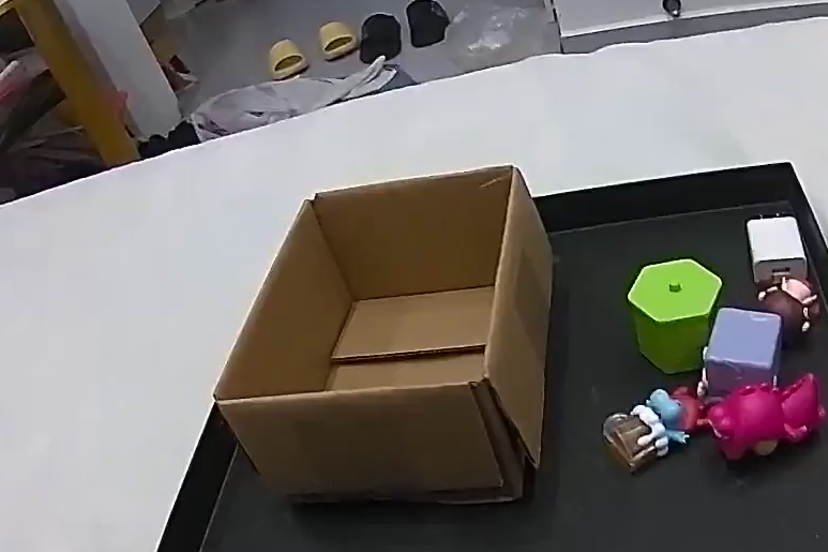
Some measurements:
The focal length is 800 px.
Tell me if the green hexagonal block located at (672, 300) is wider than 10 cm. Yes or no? no
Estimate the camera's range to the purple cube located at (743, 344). I'd estimate 41.1 cm.
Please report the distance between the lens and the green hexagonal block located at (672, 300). Depth: 44.1 cm.
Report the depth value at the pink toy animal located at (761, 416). I'd say 38.9 cm.
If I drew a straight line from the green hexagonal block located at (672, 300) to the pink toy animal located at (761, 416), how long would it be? The distance is about 8.9 cm.
